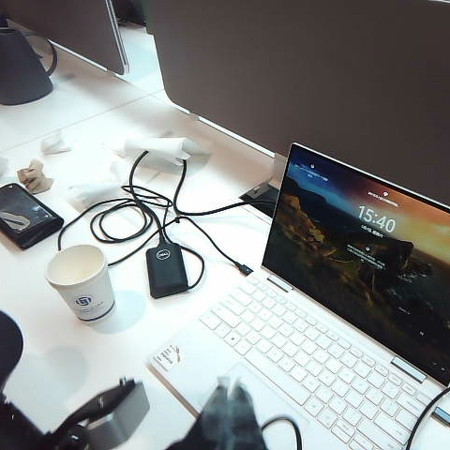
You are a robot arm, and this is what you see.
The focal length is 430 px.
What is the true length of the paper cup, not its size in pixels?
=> ~11.2 centimeters
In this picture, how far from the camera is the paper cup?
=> ~52.6 centimeters
